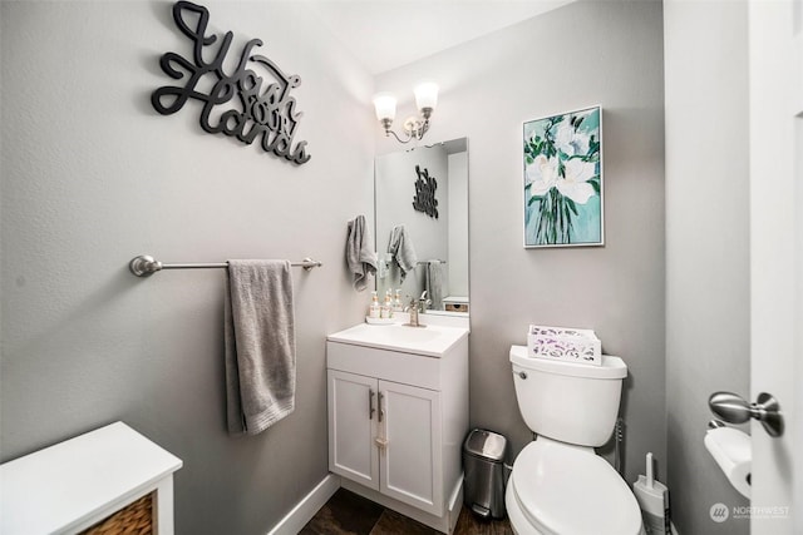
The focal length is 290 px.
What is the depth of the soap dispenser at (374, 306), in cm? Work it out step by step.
Edges: (374, 291), (374, 318)
True size ≈ 18.0 cm
Apparent size = 318 - 291 = 27 px
Distance from the camera = focal length · true size / apparent size = 290 · 18.0 / 27 = 193.3 cm
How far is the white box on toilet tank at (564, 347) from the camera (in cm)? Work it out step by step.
Edges: (527, 340), (601, 348)
True size ≈ 34.6 cm
Apparent size = √((601 - 527)² + (348 - 340)²) = 74 px
Distance from the camera = focal length · true size / apparent size = 290 · 34.6 / 74 = 135.6 cm
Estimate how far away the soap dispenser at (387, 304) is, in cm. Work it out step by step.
Edges: (386, 290), (386, 319)
True size ≈ 18.8 cm
Apparent size = 319 - 290 = 29 px
Distance from the camera = focal length · true size / apparent size = 290 · 18.8 / 29 = 188.0 cm
